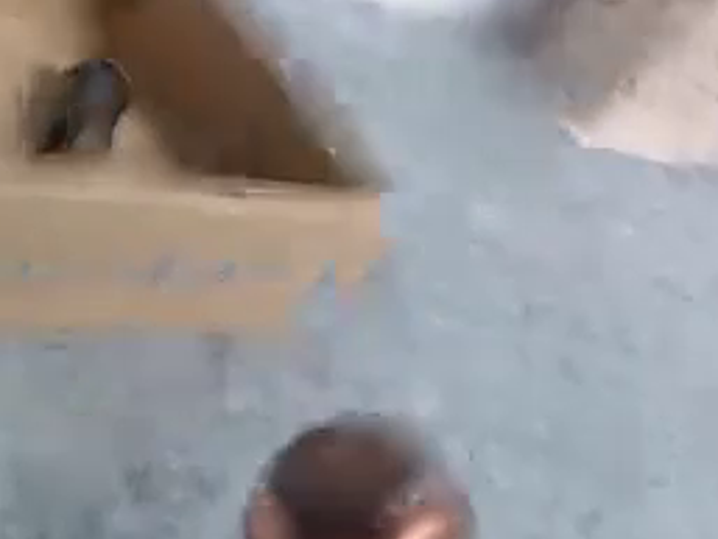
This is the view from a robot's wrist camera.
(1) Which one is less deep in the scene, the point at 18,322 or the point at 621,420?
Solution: The point at 18,322
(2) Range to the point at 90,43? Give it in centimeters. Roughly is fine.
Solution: About 41 centimetres
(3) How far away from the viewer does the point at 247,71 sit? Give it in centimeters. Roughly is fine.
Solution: About 37 centimetres
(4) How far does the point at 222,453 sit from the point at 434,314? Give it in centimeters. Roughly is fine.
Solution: About 14 centimetres
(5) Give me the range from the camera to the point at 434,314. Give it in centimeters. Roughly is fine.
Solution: About 43 centimetres
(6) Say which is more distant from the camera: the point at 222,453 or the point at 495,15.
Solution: The point at 495,15
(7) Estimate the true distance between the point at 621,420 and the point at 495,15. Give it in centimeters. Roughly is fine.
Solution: About 28 centimetres
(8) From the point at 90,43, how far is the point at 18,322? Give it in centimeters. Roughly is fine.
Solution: About 14 centimetres
